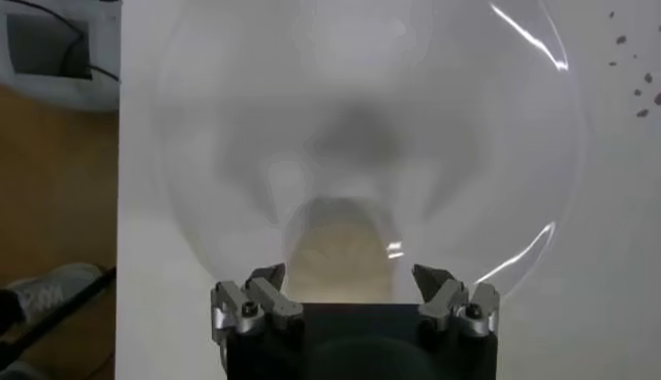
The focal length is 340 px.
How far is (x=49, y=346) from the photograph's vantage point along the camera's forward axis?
3.432 feet

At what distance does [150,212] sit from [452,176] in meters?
0.241

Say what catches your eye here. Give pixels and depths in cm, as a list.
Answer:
- white plate (465, 134): 27.0 cm

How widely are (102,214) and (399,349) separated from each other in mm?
1150

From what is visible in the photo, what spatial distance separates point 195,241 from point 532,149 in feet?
0.899

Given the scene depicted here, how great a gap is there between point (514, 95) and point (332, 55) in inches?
5.80

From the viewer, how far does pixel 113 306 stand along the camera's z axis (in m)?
1.053

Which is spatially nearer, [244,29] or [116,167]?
[244,29]

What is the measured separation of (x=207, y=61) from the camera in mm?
246

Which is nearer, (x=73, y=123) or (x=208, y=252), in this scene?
(x=208, y=252)

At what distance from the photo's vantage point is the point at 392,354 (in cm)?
12.7

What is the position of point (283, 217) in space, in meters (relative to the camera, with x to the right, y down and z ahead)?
(-0.040, 0.018, 0.269)

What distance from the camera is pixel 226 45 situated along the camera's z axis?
24.8 cm

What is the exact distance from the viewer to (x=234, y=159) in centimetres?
26.0

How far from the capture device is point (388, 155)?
0.269m

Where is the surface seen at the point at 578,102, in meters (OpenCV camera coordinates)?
(0.204, -0.076, 0.283)

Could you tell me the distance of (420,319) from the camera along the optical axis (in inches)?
6.00

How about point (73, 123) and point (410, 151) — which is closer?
point (410, 151)
